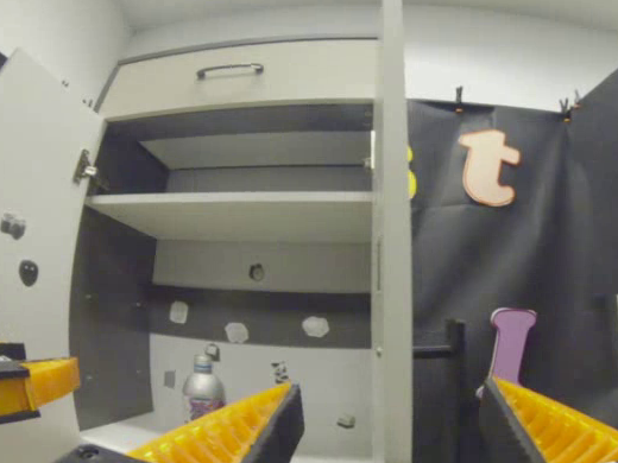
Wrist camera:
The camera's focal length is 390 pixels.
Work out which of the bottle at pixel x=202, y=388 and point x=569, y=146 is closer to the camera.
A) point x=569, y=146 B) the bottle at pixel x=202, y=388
B
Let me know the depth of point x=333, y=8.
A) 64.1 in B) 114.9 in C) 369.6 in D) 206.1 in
A
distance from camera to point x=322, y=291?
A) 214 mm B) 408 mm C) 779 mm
C
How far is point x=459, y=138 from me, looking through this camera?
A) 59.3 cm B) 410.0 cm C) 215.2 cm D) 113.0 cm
D
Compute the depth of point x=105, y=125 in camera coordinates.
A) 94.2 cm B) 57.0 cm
B
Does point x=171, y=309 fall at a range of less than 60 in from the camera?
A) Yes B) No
A
